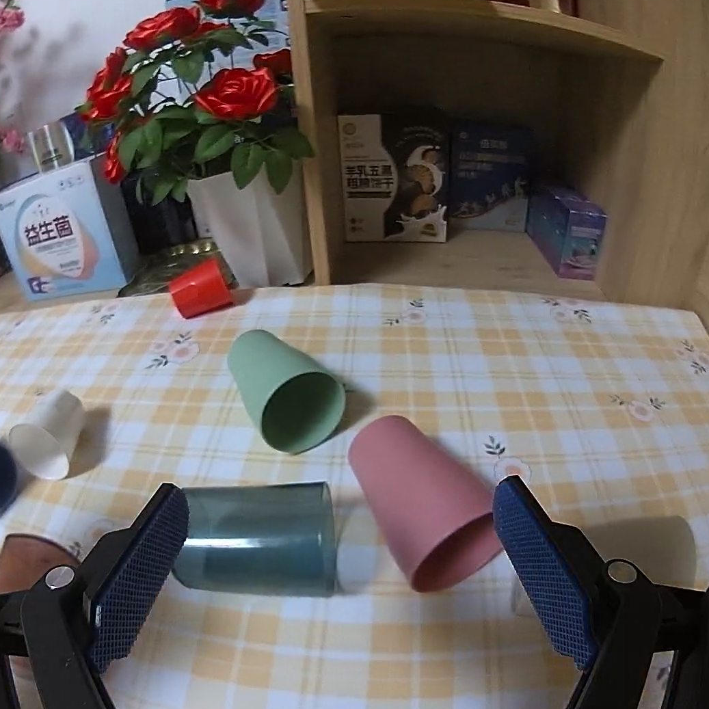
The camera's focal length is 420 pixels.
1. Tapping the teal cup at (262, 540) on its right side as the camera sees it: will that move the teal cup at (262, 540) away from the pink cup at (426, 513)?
yes
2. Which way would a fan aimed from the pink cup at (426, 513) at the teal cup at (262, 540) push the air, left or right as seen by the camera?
left
